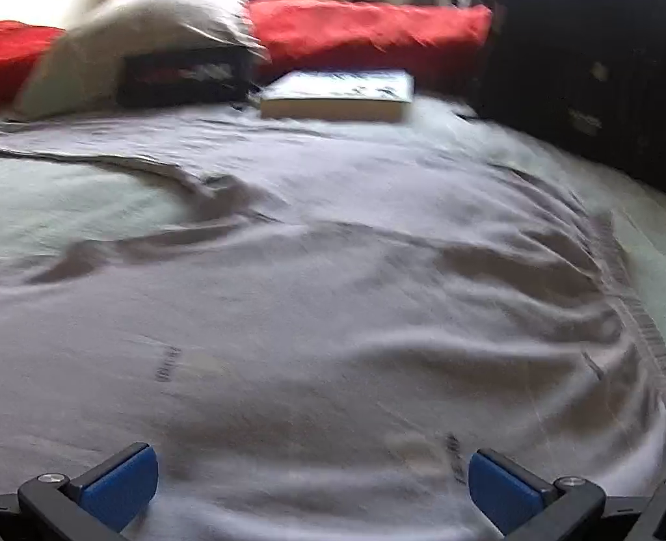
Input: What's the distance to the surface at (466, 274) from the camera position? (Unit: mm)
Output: About 224mm.
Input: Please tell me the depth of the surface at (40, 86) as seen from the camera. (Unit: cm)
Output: Estimated at 65.6cm.
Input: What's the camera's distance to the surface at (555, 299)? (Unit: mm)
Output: 215mm or so.
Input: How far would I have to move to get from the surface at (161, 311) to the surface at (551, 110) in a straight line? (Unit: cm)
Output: Around 56.8cm.
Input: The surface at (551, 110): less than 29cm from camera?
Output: Nope.
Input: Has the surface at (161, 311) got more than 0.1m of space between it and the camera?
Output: Yep.
